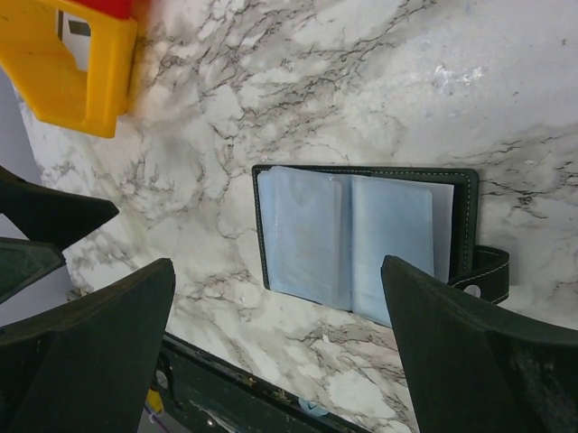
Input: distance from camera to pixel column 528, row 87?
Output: 15.4 centimetres
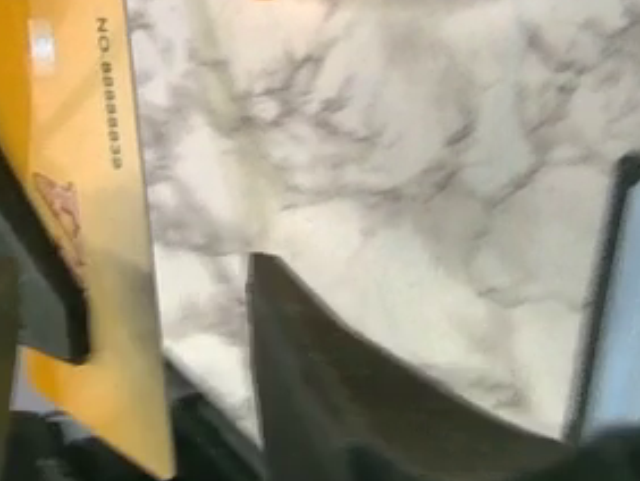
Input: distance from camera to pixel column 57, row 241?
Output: 16.6 centimetres
